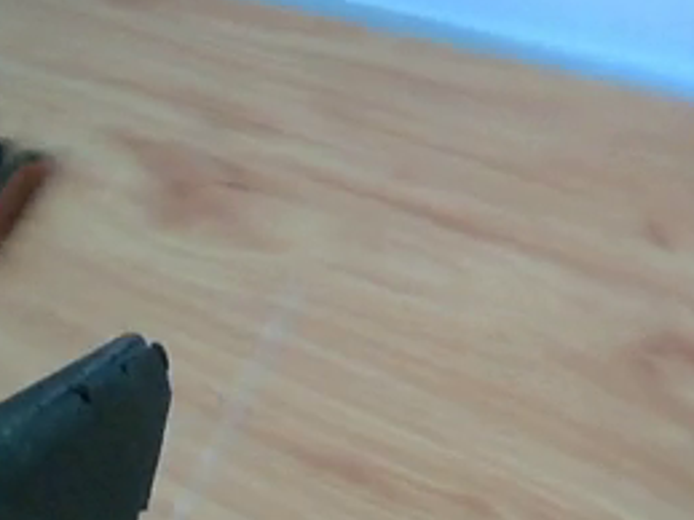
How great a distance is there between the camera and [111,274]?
61.9cm

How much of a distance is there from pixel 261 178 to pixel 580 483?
10.67 inches

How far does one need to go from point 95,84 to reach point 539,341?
0.380 meters

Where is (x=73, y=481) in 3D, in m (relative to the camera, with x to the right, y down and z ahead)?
(-0.030, 0.025, 0.122)

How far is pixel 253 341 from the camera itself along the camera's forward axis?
1.833 ft

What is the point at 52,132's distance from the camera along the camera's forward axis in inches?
27.98

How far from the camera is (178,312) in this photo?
23.10 inches

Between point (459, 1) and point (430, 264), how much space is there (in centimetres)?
19.0

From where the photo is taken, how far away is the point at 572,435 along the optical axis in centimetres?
46.8

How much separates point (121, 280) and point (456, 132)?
209 mm

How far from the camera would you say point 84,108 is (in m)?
0.712

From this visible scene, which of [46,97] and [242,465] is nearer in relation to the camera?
[242,465]

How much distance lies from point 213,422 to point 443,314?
128mm

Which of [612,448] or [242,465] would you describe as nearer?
[612,448]

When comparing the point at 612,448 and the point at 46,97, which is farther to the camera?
the point at 46,97

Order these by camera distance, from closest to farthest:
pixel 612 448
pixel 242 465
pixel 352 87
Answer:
pixel 612 448 < pixel 242 465 < pixel 352 87

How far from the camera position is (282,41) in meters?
0.688

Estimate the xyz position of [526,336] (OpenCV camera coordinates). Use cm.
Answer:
(8.8, 3.7, 50.4)

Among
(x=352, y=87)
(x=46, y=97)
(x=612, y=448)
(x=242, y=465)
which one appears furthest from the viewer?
(x=46, y=97)

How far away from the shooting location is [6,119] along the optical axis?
28.90 inches

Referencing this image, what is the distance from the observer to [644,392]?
0.467 meters

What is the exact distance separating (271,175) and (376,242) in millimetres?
91

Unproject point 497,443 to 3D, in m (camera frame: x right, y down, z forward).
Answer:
(0.070, 0.084, 0.479)
